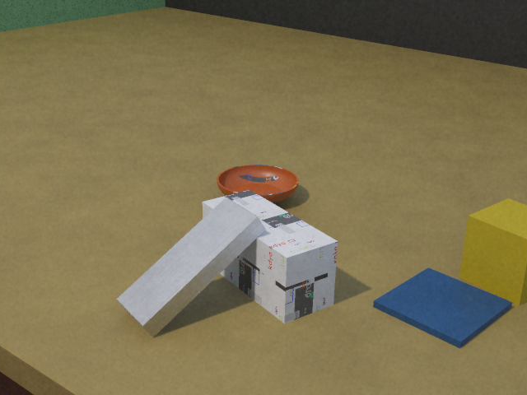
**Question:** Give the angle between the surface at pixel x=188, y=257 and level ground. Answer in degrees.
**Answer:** 32°.

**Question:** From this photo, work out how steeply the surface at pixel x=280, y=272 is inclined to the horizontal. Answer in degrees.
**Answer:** 90°.

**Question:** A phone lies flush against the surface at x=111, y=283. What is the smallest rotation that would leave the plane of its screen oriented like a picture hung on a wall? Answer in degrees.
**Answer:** 90°.

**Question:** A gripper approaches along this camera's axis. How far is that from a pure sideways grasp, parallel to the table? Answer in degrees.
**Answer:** 24°.

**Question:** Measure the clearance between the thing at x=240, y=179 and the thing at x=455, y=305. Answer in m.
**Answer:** 0.181 meters.

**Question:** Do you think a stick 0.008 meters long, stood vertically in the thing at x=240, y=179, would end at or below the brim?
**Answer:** Yes.

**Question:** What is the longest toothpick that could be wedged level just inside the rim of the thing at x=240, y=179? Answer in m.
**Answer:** 0.085 meters.

